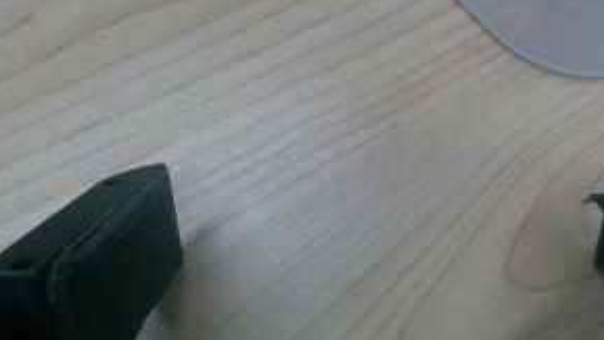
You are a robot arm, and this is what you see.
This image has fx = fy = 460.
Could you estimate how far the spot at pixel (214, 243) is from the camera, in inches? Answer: Maybe 4.1 in.
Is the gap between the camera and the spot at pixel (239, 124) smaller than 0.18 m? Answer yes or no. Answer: Yes
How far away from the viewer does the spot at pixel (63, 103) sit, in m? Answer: Estimated at 0.122 m.
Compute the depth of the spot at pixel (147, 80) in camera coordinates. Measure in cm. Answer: Looks like 12.3 cm.
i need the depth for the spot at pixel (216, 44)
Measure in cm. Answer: Its depth is about 12.6 cm.
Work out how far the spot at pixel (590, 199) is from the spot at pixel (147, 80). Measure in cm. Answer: The distance is about 11.3 cm.
